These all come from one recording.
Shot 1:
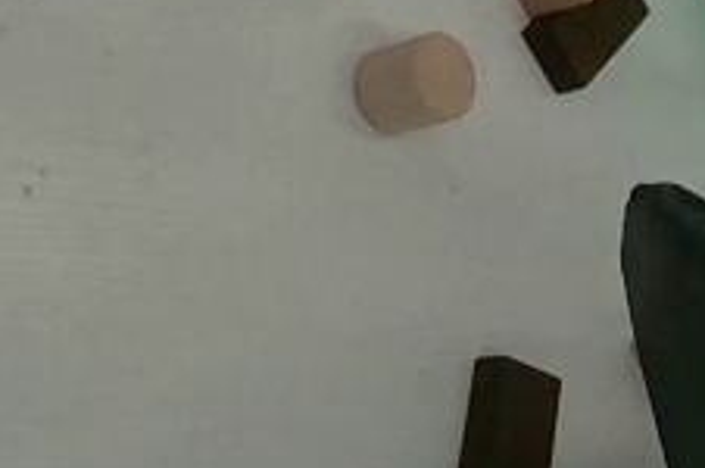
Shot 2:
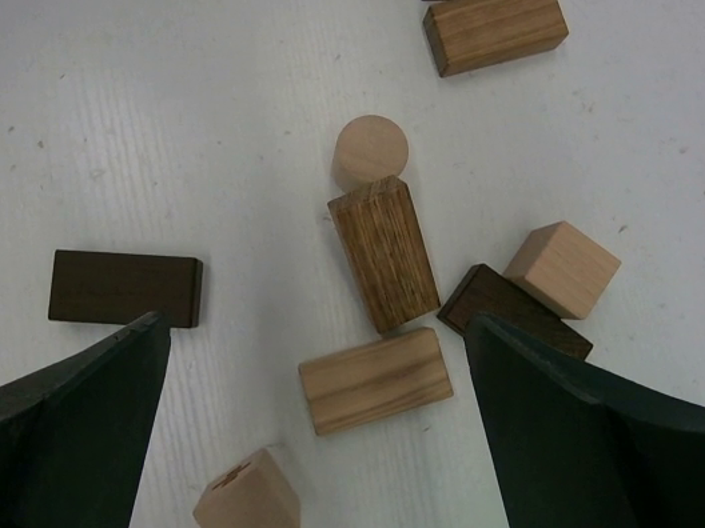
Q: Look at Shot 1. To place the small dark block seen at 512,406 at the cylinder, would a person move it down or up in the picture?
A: up
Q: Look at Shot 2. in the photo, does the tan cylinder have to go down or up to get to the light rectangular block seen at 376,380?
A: down
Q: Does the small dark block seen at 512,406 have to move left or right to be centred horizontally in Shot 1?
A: left
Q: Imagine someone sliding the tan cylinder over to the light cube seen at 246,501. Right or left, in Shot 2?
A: left
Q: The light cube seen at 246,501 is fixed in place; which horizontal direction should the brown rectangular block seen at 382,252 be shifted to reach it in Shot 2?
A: left
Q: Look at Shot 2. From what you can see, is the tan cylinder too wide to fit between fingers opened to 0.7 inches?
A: Yep.
